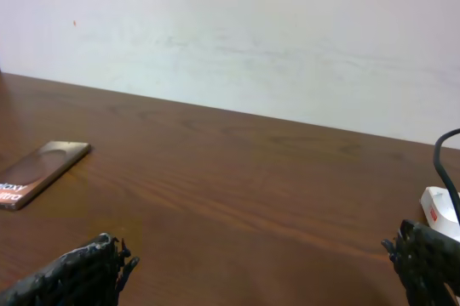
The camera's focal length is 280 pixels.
Q1. In the direction the fingers point, how far is the phone ahead of the jaws in centimeters?
A1. 22.5 cm

Q2. What side-to-side motion aligns the claw with the phone in centimeters?
A2. left 30.9 cm

